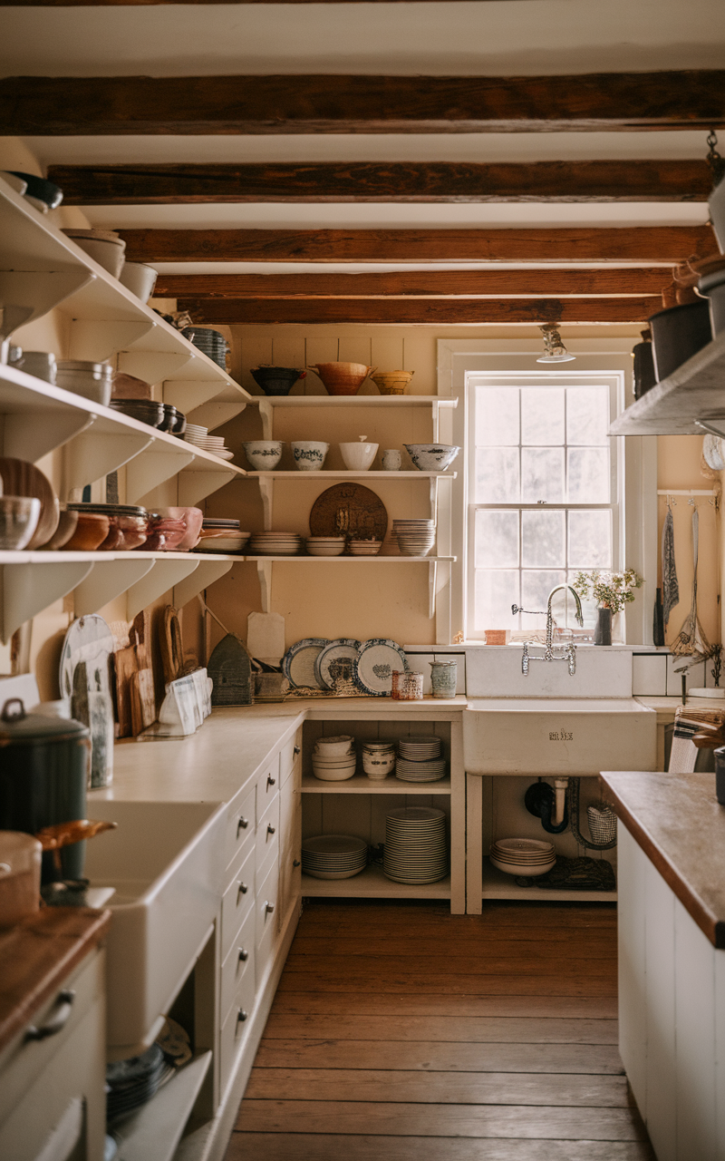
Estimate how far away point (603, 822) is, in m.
4.184
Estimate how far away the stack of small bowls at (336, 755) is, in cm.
411.3
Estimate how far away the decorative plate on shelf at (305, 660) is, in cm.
441.8
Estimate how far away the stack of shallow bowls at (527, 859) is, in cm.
409.8
